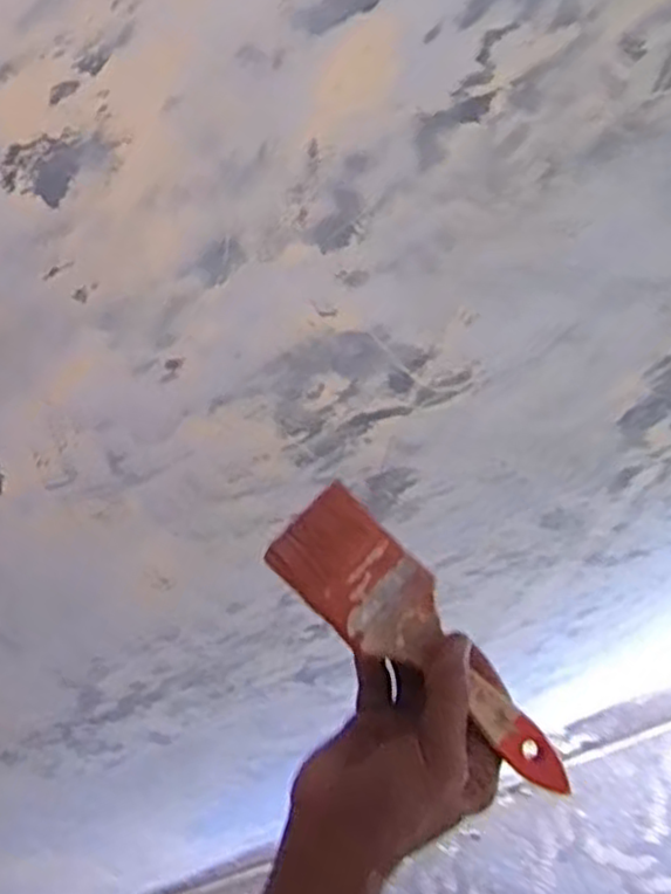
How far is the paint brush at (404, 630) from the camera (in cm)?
46.4
